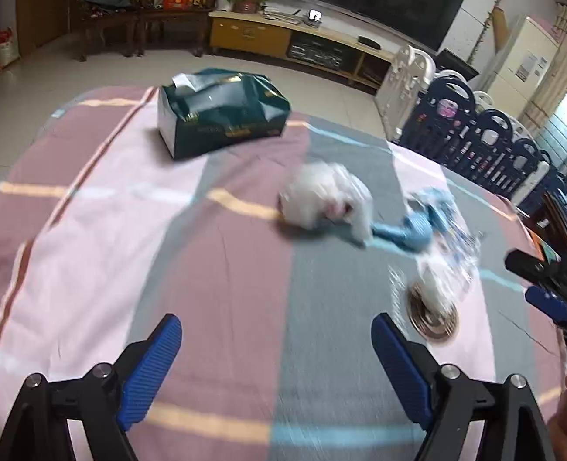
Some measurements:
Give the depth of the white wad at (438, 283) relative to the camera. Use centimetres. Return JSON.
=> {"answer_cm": 24.3}
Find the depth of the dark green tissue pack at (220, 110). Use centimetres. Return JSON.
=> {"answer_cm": 28.1}
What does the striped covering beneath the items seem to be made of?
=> Fabric or cloth
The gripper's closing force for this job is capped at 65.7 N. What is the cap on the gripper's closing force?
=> The closing force is capped at 65.7 N.
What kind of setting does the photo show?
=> A room inside a home
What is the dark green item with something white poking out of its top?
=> It is a pack of tissues.
